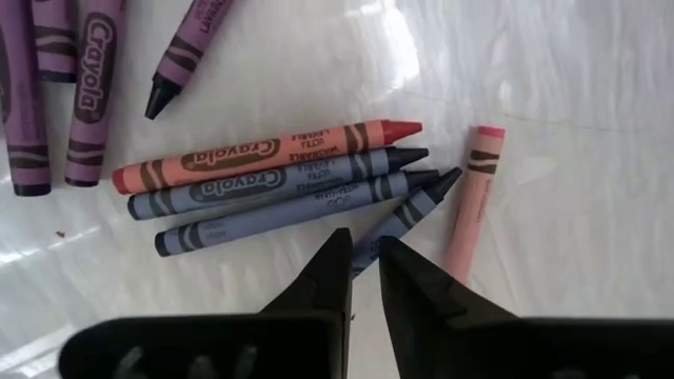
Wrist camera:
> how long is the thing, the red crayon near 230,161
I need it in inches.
3.9 in
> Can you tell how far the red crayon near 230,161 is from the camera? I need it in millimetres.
106 mm
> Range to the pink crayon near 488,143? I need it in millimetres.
120 mm
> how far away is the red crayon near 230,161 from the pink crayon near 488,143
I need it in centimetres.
8.8 cm
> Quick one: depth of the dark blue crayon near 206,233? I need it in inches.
4.3 in
